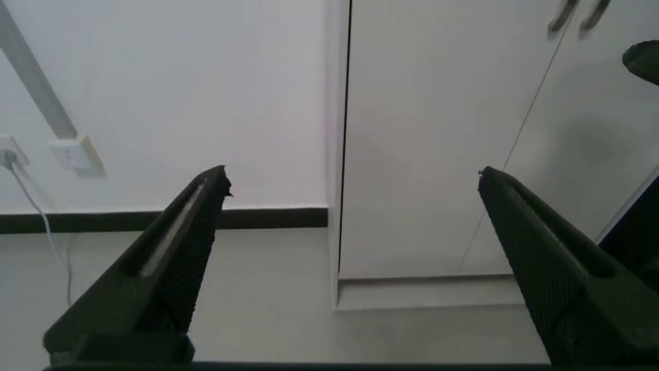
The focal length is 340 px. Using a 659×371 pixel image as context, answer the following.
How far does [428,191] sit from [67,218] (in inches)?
30.82

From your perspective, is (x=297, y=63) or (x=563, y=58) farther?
(x=297, y=63)

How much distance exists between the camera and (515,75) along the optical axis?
36.1 cm

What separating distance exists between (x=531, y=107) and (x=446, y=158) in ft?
0.36

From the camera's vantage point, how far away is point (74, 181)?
2.275 ft

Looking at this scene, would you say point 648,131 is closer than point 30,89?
Yes

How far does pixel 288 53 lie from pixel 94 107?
368 millimetres

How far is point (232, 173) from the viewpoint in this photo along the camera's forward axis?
2.313ft

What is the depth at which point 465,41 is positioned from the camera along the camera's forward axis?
0.33 m

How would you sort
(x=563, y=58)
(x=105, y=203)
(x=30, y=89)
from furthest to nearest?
(x=105, y=203), (x=30, y=89), (x=563, y=58)

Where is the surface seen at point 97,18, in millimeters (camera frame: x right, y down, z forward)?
(-359, -268, 513)

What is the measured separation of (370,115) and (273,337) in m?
0.47

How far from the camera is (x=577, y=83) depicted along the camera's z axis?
14.66 inches

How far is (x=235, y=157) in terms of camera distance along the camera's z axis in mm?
681

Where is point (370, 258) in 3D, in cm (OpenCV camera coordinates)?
(6.9, 11.2, 55.6)

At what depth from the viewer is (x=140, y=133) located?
25.02 inches

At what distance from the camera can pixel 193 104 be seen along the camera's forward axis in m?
0.61

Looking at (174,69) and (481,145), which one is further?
(174,69)

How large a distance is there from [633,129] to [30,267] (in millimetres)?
1105

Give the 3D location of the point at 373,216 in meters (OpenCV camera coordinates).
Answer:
(0.066, 0.039, 0.490)

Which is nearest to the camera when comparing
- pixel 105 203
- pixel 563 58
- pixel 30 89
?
pixel 563 58

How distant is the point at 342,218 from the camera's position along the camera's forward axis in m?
0.49

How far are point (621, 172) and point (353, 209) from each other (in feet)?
1.24
